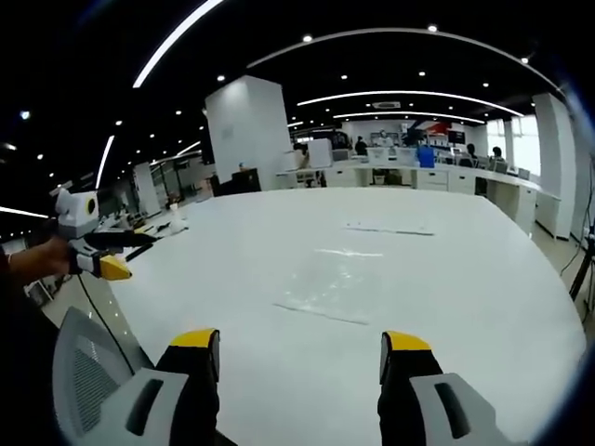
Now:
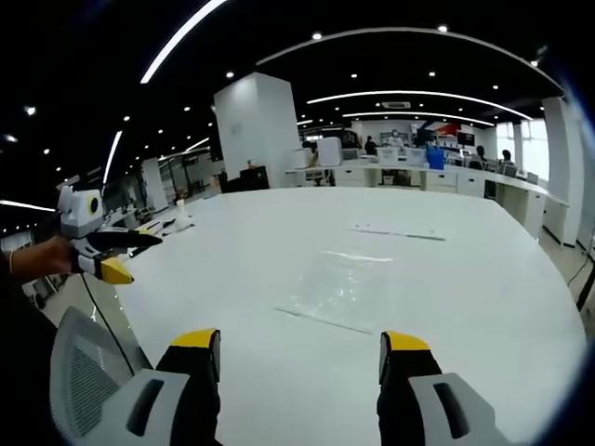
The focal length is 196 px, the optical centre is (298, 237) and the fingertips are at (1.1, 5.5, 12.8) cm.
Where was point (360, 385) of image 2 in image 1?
[358, 375]
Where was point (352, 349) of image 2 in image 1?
[349, 342]
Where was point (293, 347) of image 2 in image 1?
[291, 341]
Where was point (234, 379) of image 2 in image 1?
[234, 378]
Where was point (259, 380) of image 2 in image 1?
[259, 373]
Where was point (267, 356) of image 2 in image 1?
[265, 350]
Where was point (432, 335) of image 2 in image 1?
[427, 326]
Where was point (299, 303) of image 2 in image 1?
[294, 298]
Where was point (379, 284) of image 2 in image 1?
[373, 279]
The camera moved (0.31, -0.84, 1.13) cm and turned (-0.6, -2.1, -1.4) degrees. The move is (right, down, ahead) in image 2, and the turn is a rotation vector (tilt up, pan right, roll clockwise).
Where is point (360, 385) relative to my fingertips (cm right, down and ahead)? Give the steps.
Same point in image 1: (358, 375)
Lens distortion: too large to triangulate
Depth by eye ≈ 17.6 cm
Right of the camera ≈ 7.4 cm
Down from the camera ≈ 17.6 cm
From the fingertips = (right, down, depth) - fingertips = (7.4, 17.6, 17.6) - (1.1, 5.5, 12.8) = (6.3, 12.1, 4.8) cm
If I closed now, would that point be between the fingertips? no
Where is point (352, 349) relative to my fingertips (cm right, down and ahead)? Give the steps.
Same point in image 1: (349, 342)
Lens distortion: too large to triangulate
Depth by eye ≈ 22.7 cm
Right of the camera ≈ 7.4 cm
Down from the camera ≈ 15.2 cm
From the fingertips = (right, down, depth) - fingertips = (7.4, 15.2, 22.7) - (1.1, 5.5, 12.8) = (6.3, 9.7, 9.9) cm
If I closed now, would that point be between the fingertips? no
